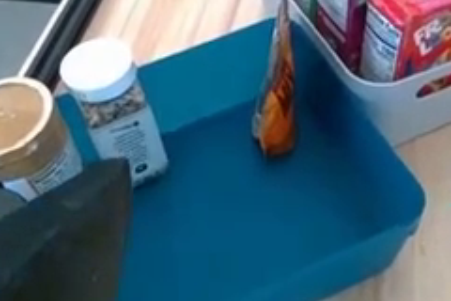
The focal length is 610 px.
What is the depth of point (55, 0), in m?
1.968
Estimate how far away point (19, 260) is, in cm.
6.9
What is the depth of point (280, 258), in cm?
39.2
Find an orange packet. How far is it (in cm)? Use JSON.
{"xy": [273, 123], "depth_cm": 41.8}
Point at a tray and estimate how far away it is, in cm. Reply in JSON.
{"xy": [262, 232], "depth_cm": 40.6}
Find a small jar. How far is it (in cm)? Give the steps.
Pixel: (98, 72)
Opposite edges: (86, 125), (146, 96)
Apparent span = √((146 − 86)² + (125 − 96)²) = 67 px
Actual span ≈ 4.0 cm
Distance from the camera = focal length × actual span / apparent span = 610 × 4.0 / 67 = 36.4 cm
